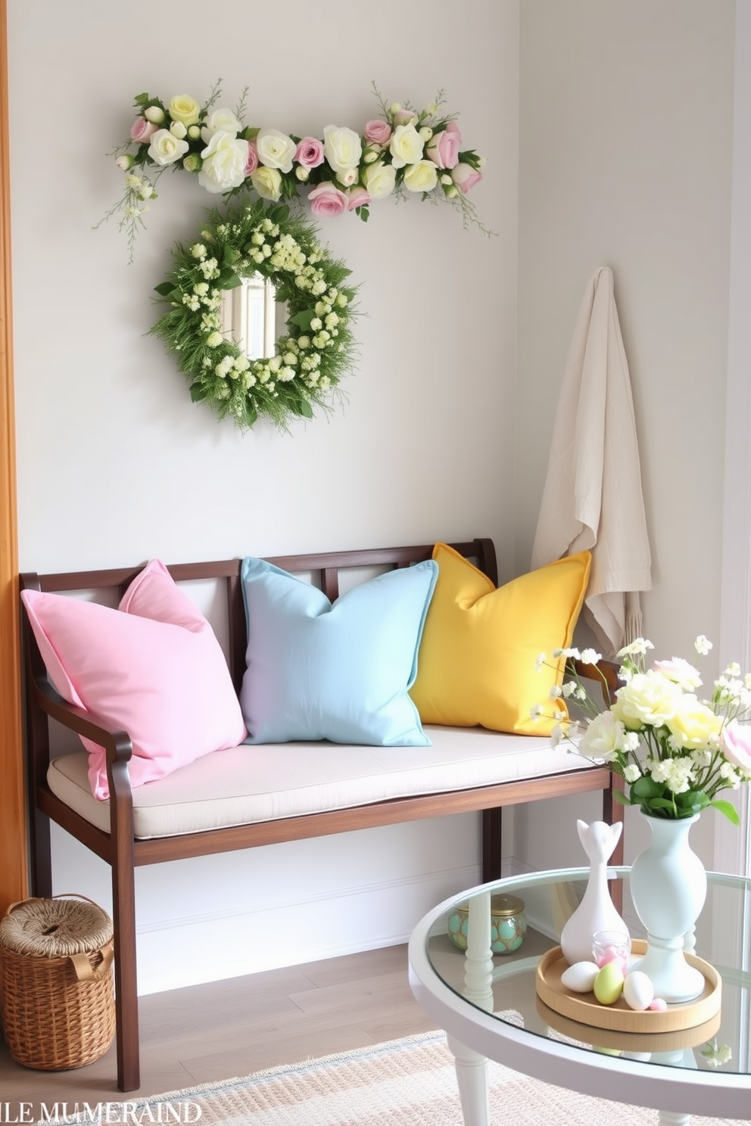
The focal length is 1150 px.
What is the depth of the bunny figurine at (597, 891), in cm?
176.7
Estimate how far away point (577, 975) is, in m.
1.693
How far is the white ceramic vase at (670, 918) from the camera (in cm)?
172.7
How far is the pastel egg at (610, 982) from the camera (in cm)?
165.1
